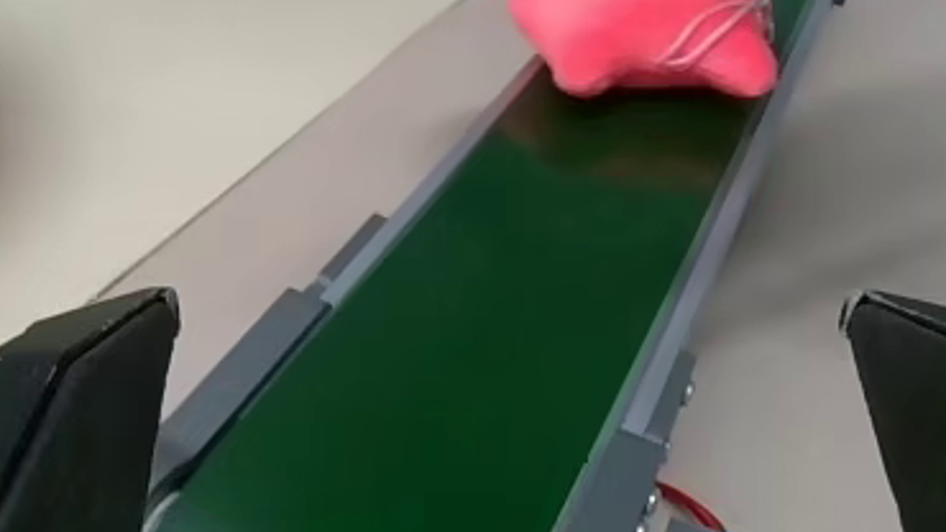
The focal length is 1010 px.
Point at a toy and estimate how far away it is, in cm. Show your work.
Pixel: (625, 1)
Edge pixels: (512, 7), (768, 7)
Size in the image = 768 - 512 = 256 px
True size ~ 8.4 cm
Distance = focal length * true size / size in the image = 1010 * 8.4 / 256 = 33.1 cm
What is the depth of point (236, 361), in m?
0.246
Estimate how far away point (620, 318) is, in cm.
26.8
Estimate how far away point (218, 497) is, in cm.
21.9
